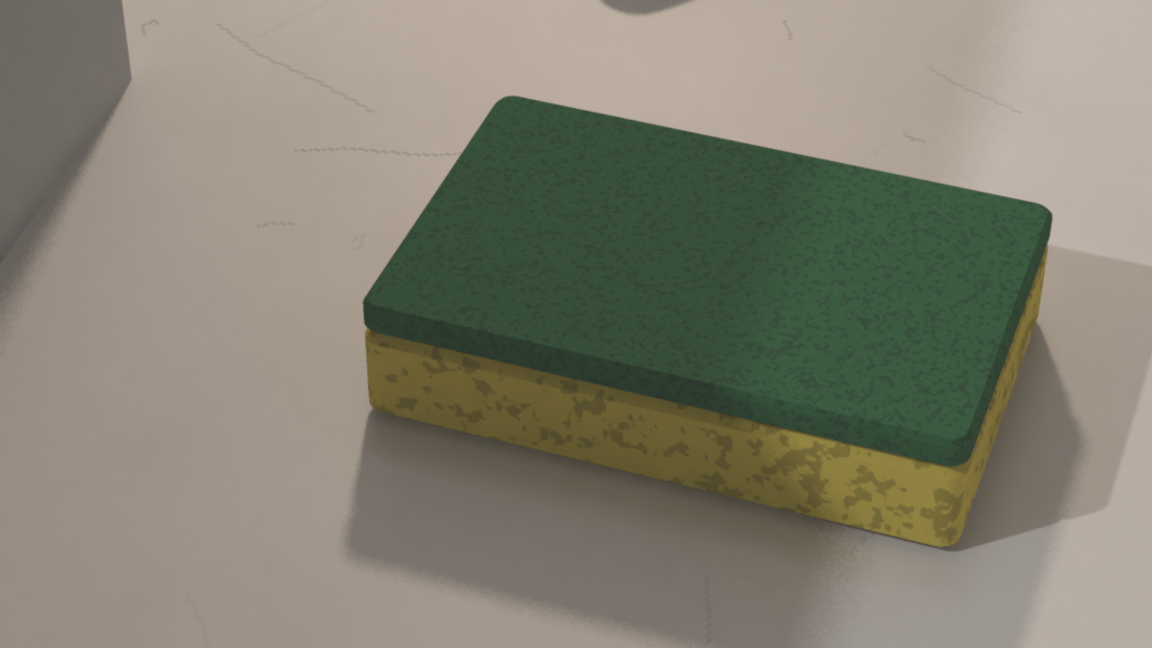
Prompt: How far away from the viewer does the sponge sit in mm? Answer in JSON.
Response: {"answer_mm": 449}

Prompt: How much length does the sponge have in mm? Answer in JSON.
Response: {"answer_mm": 110}

